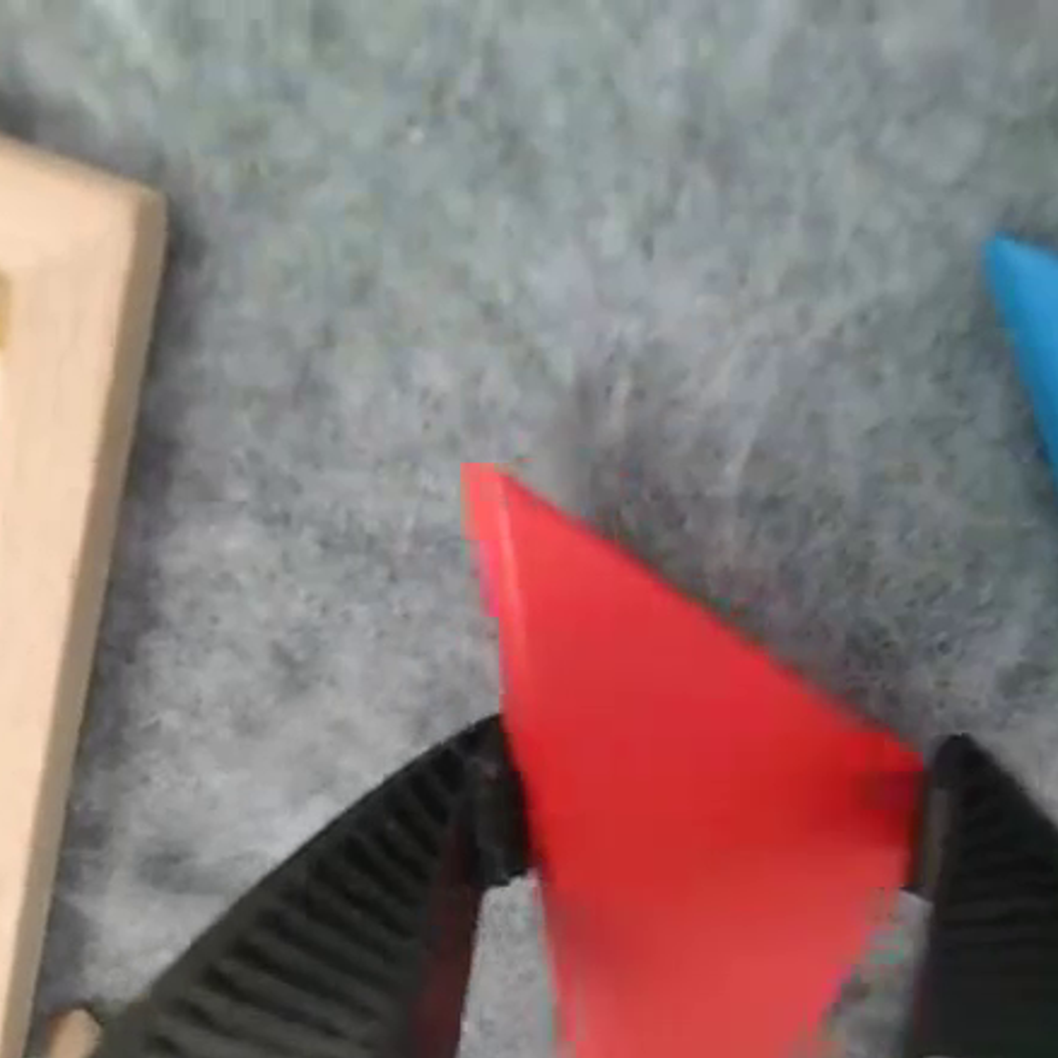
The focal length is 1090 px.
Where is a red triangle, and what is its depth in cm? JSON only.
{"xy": [724, 820], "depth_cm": 11.4}
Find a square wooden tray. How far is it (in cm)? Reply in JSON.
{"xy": [39, 247], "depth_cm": 9.4}
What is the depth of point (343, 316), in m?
0.104
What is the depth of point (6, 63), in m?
0.095
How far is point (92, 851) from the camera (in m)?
0.128
